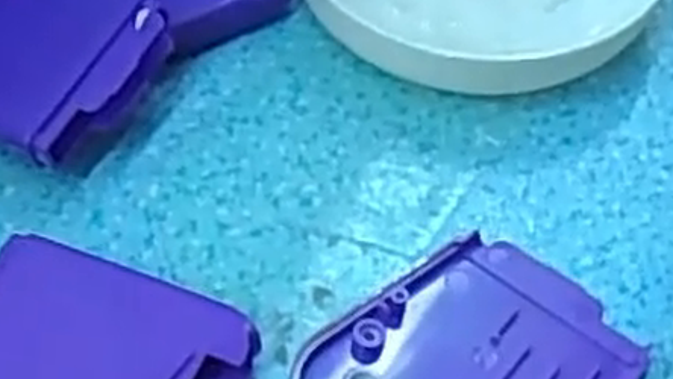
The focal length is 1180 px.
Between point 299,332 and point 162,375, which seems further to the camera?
point 299,332

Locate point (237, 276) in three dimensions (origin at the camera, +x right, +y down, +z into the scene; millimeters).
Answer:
(-21, 18, 244)

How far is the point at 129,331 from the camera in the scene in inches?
8.73

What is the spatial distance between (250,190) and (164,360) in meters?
0.053

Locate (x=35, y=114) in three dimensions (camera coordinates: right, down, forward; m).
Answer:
(-0.062, -0.015, 0.243)

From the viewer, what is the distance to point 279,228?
0.252m

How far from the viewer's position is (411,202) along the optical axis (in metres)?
0.256

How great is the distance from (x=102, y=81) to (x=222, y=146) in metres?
0.032

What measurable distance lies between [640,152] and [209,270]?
0.101 m

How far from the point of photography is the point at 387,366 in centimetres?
22.7

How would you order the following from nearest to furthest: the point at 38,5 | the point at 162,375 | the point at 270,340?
the point at 162,375 → the point at 270,340 → the point at 38,5

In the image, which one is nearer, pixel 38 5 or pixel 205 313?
pixel 205 313

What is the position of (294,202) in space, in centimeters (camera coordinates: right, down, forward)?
(-0.9, 0.3, 25.5)

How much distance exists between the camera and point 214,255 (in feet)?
0.810

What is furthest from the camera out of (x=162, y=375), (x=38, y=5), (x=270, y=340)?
(x=38, y=5)

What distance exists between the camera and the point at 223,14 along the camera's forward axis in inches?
10.84

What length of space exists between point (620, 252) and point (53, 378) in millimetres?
120

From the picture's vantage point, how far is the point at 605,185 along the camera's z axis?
0.261 m

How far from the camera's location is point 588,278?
0.246m

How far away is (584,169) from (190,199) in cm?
8.8

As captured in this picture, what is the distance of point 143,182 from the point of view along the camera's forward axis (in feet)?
0.845

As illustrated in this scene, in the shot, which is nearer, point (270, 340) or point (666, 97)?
point (270, 340)
